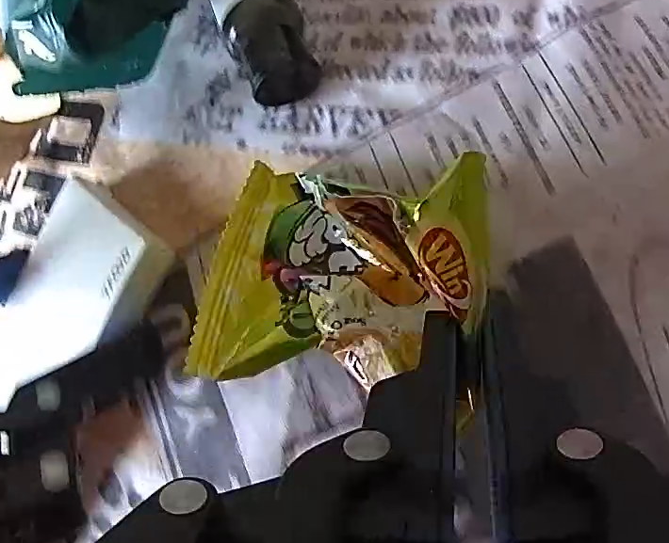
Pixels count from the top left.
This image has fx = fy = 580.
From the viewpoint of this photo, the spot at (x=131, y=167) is 8.0 inches away.
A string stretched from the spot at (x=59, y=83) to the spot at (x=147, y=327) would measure 3.5 inches.
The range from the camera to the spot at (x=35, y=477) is 4.5 inches.
